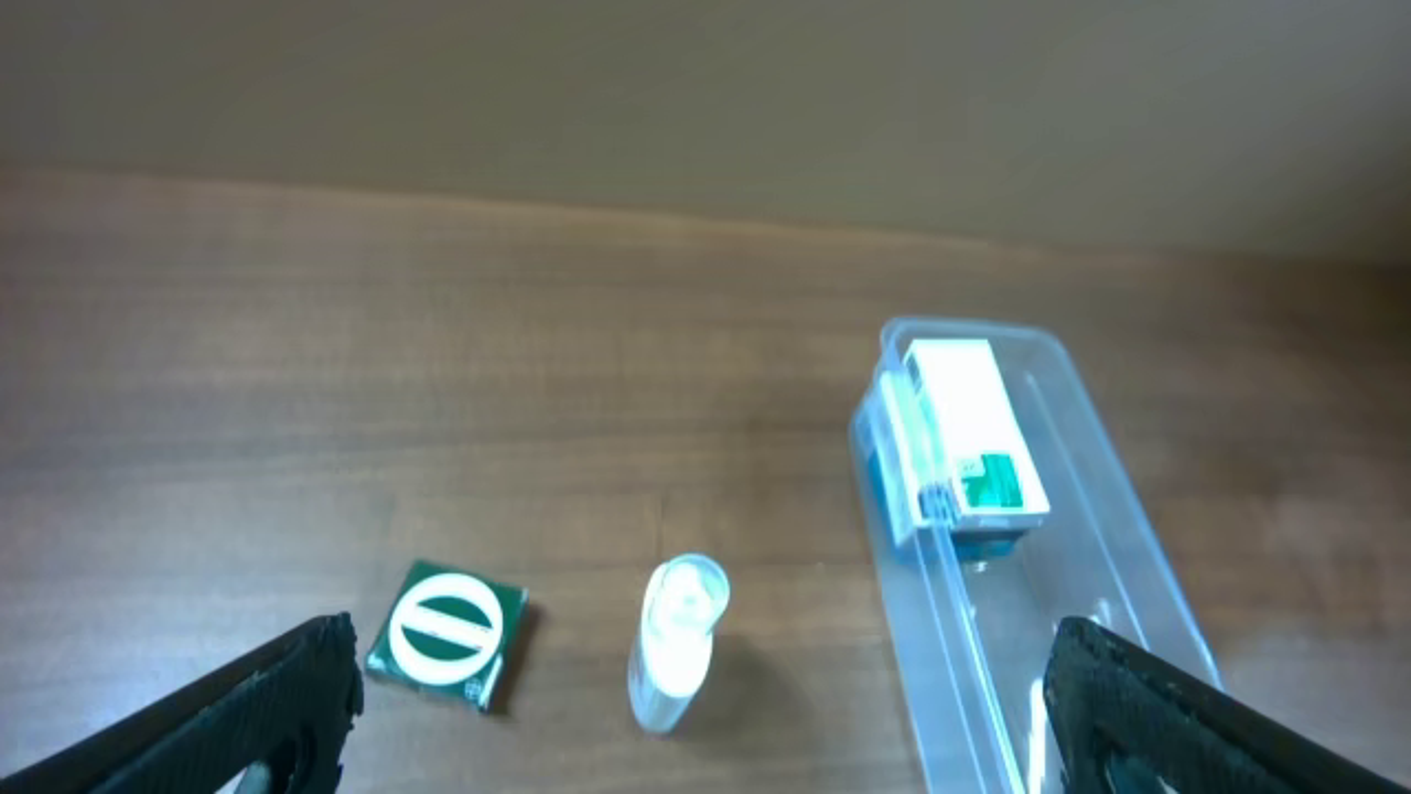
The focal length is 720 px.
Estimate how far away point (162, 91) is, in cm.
50.1
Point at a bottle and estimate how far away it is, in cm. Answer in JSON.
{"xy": [688, 587], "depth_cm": 29.2}
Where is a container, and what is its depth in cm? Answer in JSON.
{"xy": [1026, 587], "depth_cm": 47.4}
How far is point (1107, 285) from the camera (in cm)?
68.2
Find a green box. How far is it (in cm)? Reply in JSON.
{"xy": [444, 642], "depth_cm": 36.8}
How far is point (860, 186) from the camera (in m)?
0.626
